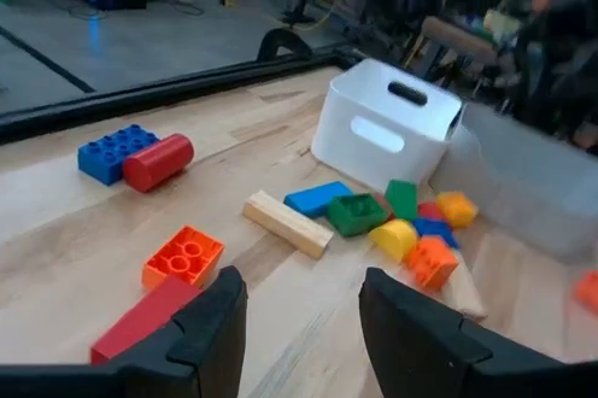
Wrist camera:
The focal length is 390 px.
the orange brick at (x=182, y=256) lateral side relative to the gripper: Left.
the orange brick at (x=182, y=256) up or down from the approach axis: Down.
